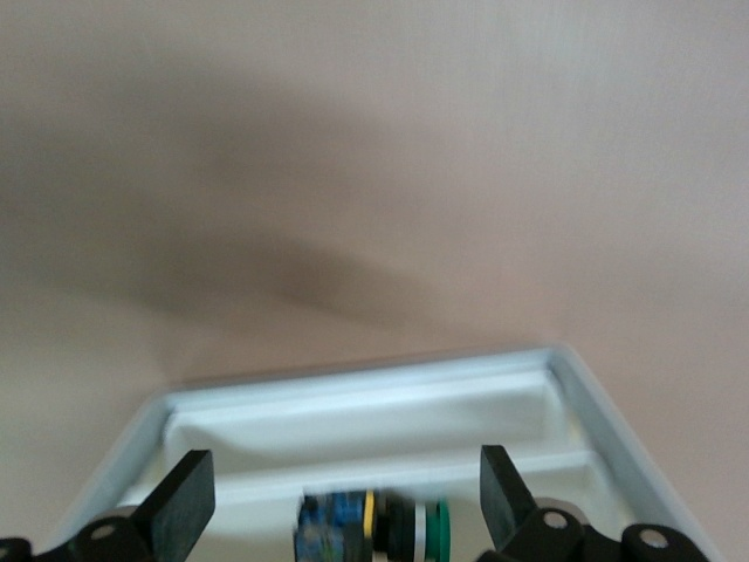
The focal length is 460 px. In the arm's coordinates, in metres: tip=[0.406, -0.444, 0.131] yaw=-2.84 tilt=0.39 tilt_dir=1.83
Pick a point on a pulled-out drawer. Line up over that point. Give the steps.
Pulled-out drawer: pixel (350, 403)
Where the gripper would land: (363, 285)
Offset right in the image ≈ -0.010 m
Offset up in the image ≈ -0.075 m
Image right, in the arm's axes = (cos(yaw), sin(yaw)) = (cos(-2.84), sin(-2.84)) = (-0.955, -0.297)
Image up, in the arm's axes = (-sin(yaw), cos(yaw)) = (0.297, -0.955)
Move = offset right × image right + offset up × image up = -0.010 × (-0.955, -0.297) + (-0.075) × (0.297, -0.955) = (-0.013, 0.075) m
Goal = tip + move = (0.406, -0.444) + (-0.013, 0.075) = (0.393, -0.369) m
Distance to move = √((-0.013)² + 0.075²) = 0.076 m
Lined up before moving (within 0.02 m)? 0.076 ≥ 0.02, so no
